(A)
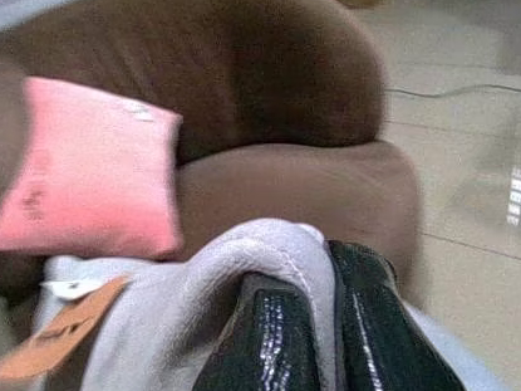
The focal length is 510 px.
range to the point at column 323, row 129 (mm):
991
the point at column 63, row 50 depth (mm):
977
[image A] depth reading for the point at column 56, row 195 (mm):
763
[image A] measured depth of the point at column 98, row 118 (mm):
877
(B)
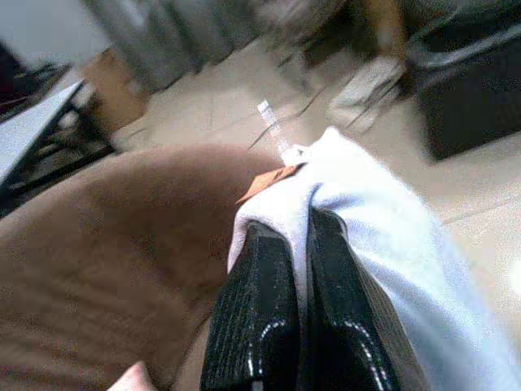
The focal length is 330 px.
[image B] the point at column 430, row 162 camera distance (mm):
1049
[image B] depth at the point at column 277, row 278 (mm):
67
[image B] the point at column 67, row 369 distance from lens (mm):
469
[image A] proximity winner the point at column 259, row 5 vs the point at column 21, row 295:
point at column 21, row 295
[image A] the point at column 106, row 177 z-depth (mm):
800
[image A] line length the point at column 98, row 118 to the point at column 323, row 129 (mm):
410
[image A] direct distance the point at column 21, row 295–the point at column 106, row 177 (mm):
242
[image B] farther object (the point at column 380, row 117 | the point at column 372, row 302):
point at column 380, row 117
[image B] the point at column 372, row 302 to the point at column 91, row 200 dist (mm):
553
